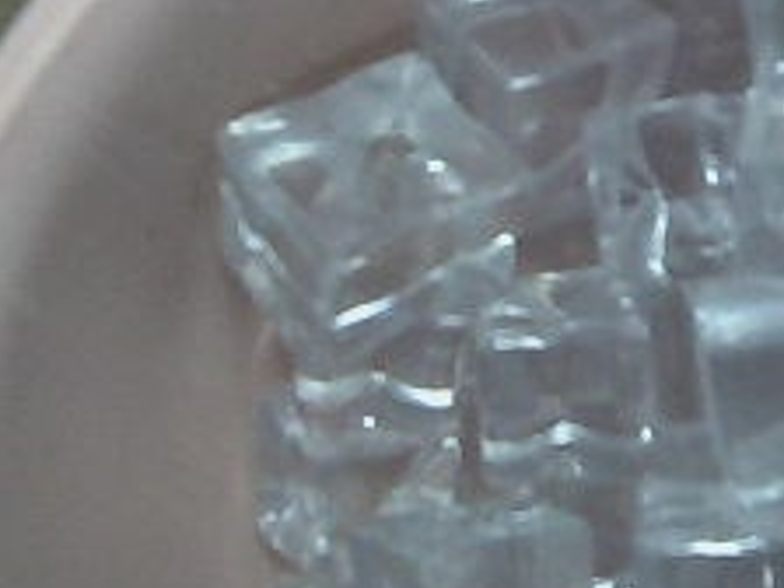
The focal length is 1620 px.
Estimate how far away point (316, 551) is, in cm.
17.9
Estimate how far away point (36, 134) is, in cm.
12.4
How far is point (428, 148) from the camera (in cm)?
16.7
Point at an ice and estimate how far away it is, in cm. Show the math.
Position in the image: (362, 190)
Endpoints: (240, 272), (494, 138)
Apparent span = sqrt((494 - 240)^2 + (272 - 138)^2) = 287 px
Actual span ≈ 2.9 cm
Depth = focal length * actual span / apparent span = 1620 * 2.9 / 287 = 16.4 cm
